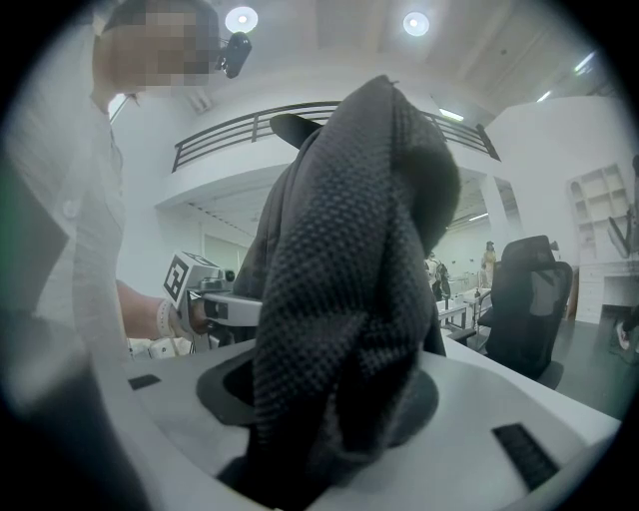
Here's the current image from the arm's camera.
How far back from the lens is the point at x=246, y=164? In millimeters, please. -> Approximately 1524 mm.
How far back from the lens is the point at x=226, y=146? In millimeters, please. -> Approximately 1759 mm.
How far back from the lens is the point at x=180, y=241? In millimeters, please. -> Approximately 2126 mm.
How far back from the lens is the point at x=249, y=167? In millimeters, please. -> Approximately 1524 mm.
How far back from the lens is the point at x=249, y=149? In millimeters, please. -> Approximately 1519 mm.
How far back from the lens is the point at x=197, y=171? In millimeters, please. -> Approximately 1534 mm.
